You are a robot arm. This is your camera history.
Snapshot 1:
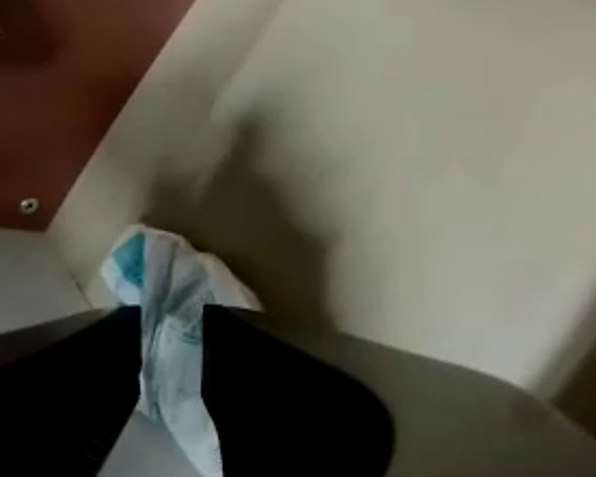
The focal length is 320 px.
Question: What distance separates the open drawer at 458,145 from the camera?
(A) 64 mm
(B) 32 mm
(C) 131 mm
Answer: (C)

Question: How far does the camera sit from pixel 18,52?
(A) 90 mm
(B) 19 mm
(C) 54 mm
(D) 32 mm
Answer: (A)

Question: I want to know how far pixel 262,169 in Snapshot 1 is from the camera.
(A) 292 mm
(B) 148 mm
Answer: (B)

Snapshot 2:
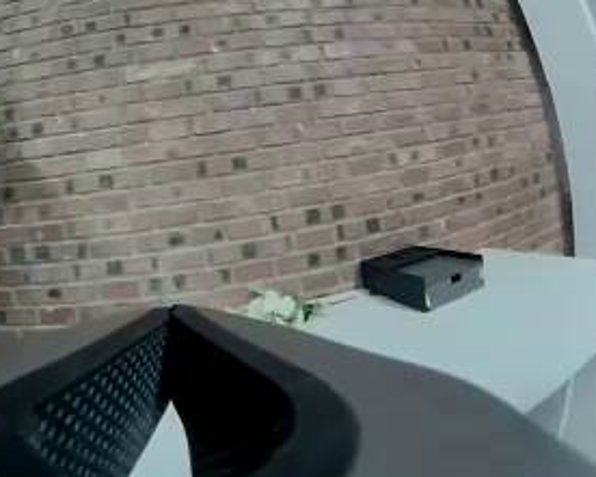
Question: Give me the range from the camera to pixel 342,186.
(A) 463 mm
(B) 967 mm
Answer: (B)

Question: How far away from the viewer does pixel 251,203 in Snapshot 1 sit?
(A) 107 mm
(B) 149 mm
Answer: (B)

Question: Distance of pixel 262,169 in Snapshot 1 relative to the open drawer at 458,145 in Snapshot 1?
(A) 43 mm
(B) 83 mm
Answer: (B)

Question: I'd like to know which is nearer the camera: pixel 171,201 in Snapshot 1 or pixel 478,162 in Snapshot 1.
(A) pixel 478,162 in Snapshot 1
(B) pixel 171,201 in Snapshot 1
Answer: (A)

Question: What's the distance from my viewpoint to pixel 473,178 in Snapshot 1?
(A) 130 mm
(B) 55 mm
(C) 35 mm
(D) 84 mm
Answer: (A)

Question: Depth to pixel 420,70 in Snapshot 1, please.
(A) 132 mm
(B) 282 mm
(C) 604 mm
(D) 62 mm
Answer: (A)

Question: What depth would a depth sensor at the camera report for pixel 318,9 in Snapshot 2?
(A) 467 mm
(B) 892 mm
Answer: (B)

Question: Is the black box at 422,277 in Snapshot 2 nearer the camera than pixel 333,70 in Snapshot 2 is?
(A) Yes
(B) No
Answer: (A)

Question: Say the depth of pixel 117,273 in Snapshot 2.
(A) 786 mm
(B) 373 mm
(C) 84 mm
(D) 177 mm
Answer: (A)

